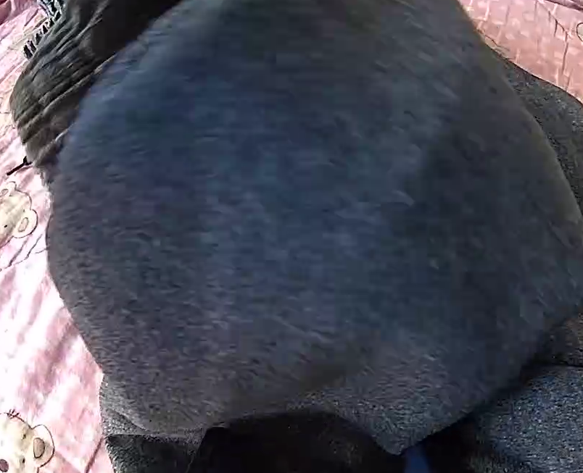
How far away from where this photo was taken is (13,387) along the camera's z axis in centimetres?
17.1

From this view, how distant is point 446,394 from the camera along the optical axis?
0.268ft

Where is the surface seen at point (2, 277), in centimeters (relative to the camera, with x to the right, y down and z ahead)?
(-16.0, 1.5, 20.8)

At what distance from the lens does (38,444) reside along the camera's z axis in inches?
6.06

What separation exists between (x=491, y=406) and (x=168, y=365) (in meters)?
0.081

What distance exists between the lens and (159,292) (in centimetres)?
6.9

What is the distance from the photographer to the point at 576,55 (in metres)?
0.238

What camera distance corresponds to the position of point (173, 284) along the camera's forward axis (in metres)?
0.068

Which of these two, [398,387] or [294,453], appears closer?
[398,387]

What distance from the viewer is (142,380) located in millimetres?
75

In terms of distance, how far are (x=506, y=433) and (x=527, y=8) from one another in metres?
0.300

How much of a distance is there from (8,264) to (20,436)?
0.099 m

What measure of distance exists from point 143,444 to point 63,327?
0.343 ft

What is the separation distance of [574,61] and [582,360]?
234 mm

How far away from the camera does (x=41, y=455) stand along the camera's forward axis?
0.495 feet

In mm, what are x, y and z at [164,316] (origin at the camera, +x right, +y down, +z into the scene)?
(-21, 13, 70)

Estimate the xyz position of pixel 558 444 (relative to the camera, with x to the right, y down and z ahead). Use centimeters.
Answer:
(6.5, 4.8, 8.5)

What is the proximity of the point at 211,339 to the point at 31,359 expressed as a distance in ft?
0.517

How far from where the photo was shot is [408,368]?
7.9 cm

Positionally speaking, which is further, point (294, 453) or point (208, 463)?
point (294, 453)
